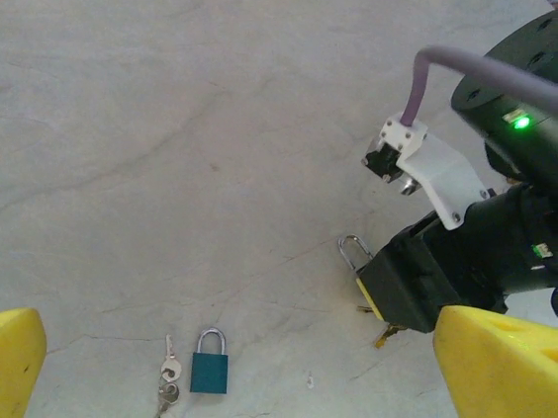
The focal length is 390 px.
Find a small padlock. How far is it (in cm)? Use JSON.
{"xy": [209, 371], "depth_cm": 26.1}
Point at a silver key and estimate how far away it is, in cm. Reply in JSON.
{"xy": [172, 368], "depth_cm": 26.5}
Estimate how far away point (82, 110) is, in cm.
35.3
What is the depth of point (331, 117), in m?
0.41
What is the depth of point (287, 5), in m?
0.48
